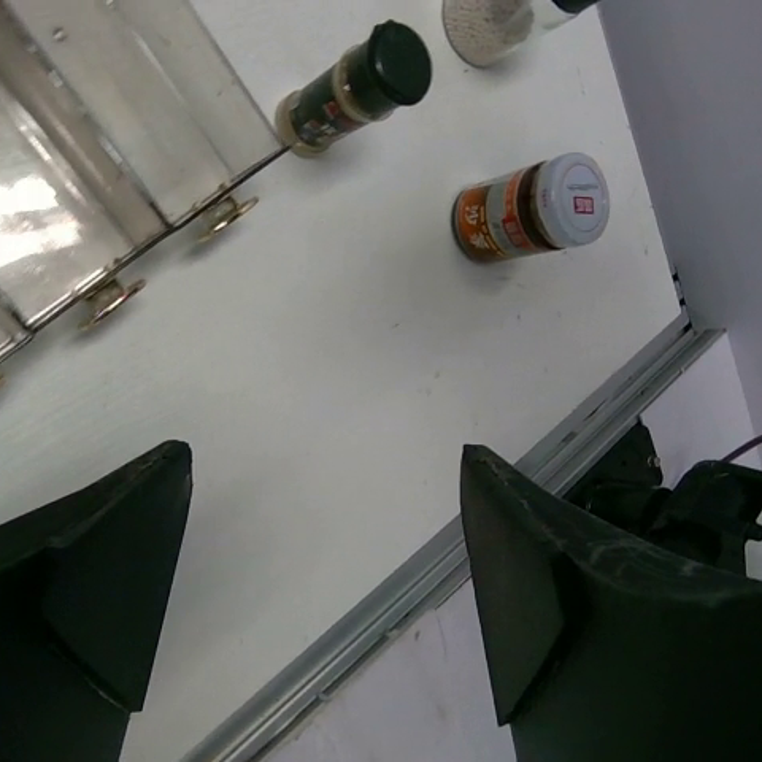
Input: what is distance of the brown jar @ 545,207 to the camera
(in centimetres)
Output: ~40.0 centimetres.
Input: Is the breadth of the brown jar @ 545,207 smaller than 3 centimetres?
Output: No.
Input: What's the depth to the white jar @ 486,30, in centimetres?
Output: ~44.8 centimetres.
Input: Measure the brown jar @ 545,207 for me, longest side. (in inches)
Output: ~4.2 inches.
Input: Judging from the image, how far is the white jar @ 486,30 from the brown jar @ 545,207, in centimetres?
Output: ~15.3 centimetres.
